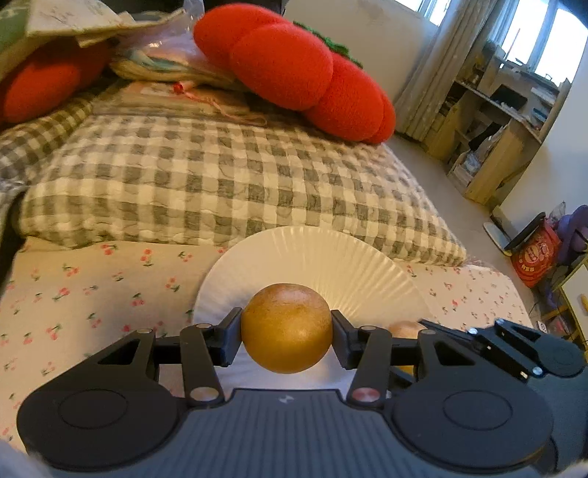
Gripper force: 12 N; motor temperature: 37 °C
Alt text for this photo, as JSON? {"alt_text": "A robot gripper holds a round orange item in a bedroom."}
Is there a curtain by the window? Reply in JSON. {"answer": "yes"}
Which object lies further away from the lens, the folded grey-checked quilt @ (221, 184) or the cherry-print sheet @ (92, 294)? the folded grey-checked quilt
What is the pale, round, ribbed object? It is a plate.
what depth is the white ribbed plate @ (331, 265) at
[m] 0.256 m
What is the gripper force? 12 N
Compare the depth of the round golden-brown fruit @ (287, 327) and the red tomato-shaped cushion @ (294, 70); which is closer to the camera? the round golden-brown fruit
